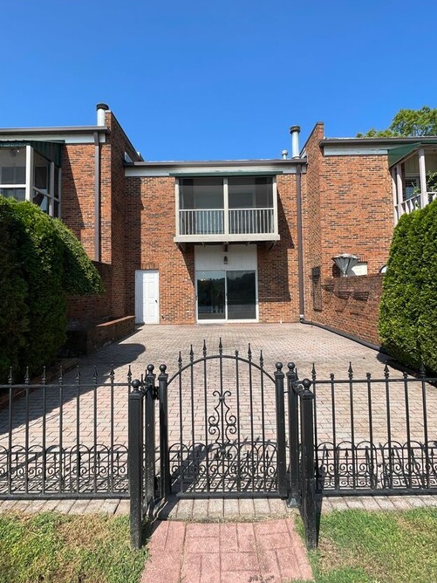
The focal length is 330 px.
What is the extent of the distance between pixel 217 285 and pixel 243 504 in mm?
11496

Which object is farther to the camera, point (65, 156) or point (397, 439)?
point (65, 156)

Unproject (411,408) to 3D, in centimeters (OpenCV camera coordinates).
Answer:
(267, 160, 473)

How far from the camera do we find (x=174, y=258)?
13865mm

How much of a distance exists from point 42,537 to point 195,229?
1158cm

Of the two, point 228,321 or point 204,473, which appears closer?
point 204,473

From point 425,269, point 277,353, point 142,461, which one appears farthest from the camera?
point 277,353

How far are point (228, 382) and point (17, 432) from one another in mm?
3206

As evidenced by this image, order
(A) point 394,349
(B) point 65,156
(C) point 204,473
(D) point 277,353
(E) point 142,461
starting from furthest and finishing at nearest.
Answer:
1. (B) point 65,156
2. (D) point 277,353
3. (A) point 394,349
4. (C) point 204,473
5. (E) point 142,461

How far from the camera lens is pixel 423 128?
2366 cm

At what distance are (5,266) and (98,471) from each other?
10.5 feet

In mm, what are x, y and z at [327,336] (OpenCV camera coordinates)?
(3400, 1364, 10483)

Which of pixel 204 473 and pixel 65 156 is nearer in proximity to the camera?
pixel 204 473

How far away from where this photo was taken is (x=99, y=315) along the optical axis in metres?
10.1

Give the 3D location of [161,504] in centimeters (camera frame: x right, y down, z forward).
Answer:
(-44, 165, 269)

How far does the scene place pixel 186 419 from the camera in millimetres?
4452

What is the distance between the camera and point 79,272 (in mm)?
6478

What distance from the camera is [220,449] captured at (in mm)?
3090

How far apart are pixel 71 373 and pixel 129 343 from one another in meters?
3.28

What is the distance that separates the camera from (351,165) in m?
12.5

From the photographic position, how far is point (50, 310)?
18.7ft

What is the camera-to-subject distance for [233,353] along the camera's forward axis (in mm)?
7959

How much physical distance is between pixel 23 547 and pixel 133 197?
13001 mm
